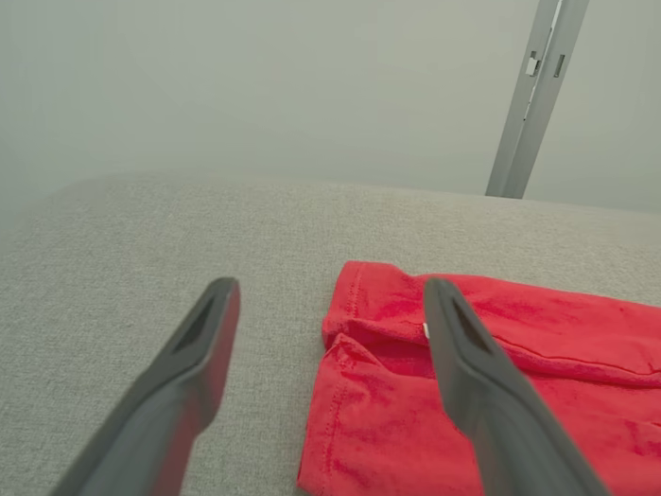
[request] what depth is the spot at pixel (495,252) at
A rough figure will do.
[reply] 40 cm
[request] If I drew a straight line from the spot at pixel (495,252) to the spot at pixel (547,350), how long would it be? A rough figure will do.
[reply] 14 cm
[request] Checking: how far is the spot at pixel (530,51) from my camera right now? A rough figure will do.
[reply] 74 cm
